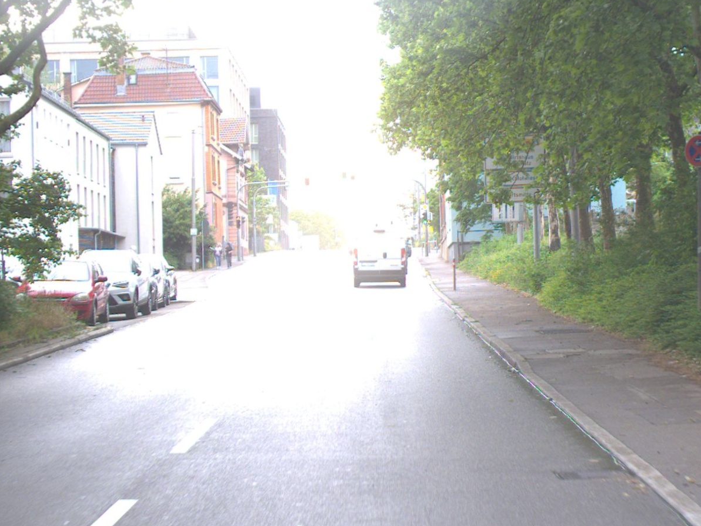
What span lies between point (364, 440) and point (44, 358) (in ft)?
40.5

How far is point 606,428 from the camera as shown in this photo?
676 inches

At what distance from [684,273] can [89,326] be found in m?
10.2

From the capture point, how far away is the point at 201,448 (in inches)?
612

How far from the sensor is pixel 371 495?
1278cm

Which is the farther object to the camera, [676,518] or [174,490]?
[174,490]

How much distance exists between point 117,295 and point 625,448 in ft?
88.1

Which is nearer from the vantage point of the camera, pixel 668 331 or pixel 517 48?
pixel 668 331

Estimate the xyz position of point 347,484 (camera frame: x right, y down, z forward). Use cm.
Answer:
(-2, 146, 1335)

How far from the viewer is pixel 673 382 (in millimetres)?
22073

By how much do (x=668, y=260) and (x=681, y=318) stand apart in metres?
5.25

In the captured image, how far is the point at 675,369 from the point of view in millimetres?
23667

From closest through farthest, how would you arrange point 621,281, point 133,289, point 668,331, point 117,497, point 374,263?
point 117,497 → point 668,331 → point 621,281 → point 133,289 → point 374,263

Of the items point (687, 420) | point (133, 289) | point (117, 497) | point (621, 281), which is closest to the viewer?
point (117, 497)

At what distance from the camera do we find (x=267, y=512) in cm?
1197

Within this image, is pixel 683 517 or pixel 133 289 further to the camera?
pixel 133 289

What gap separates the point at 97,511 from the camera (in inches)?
469

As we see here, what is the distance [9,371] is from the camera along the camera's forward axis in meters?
25.0

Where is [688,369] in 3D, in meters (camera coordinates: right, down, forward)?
(3.95, 1.23, 23.41)

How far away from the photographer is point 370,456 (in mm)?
14898

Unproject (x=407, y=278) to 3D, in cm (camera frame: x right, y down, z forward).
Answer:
(221, 60, 7747)

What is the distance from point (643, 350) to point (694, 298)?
7.77 ft

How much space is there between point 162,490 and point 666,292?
19285 millimetres
